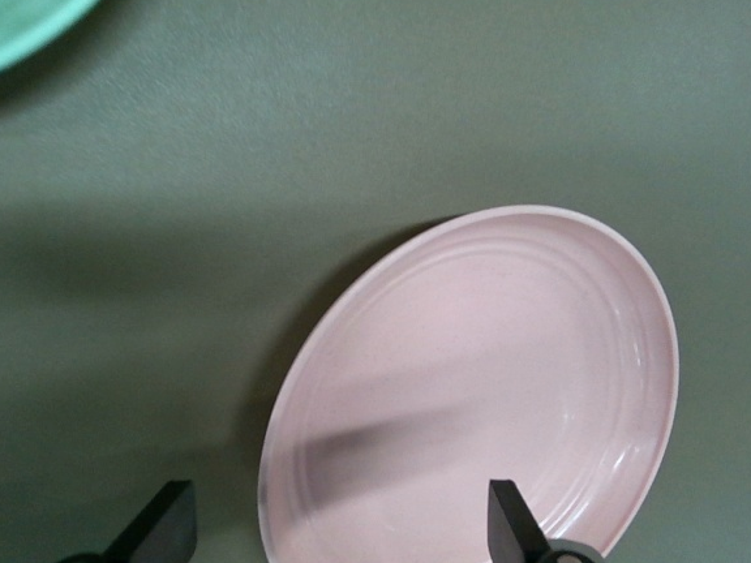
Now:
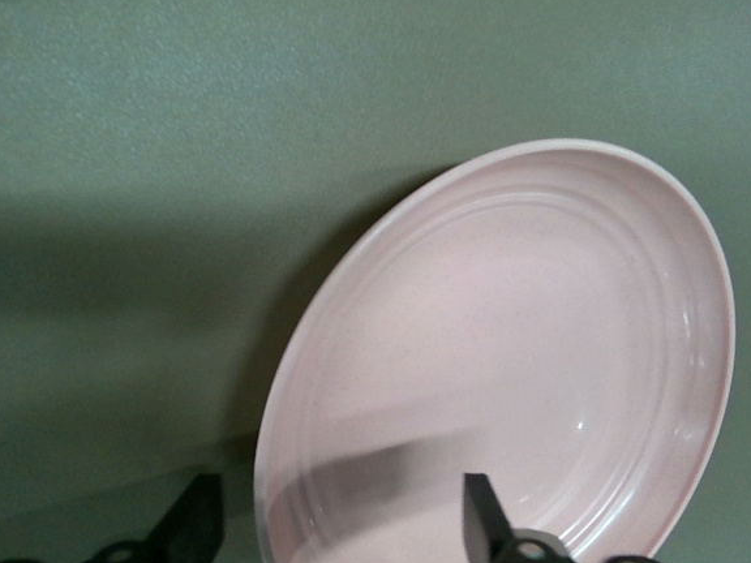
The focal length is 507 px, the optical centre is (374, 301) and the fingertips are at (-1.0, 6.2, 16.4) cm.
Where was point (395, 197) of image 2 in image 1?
[395, 241]
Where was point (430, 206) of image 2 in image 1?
[427, 249]
